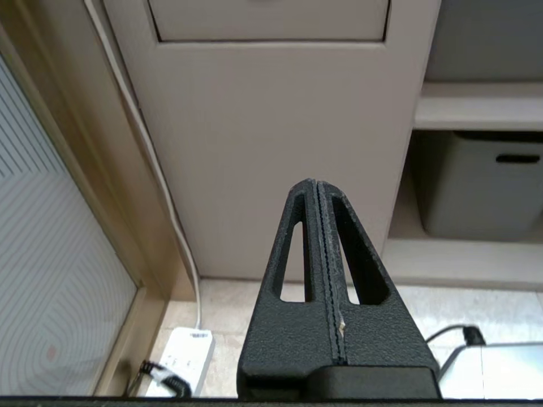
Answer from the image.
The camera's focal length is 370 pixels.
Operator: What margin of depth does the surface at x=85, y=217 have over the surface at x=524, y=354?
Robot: about 4.9 inches
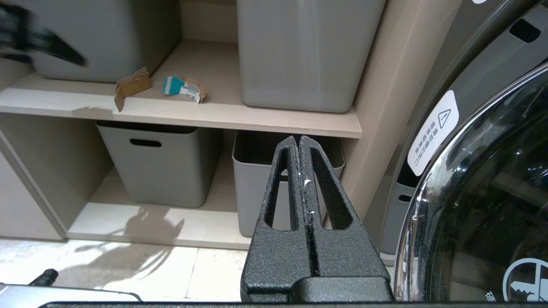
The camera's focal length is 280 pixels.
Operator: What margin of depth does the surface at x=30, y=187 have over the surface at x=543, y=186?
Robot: about 18.0 inches
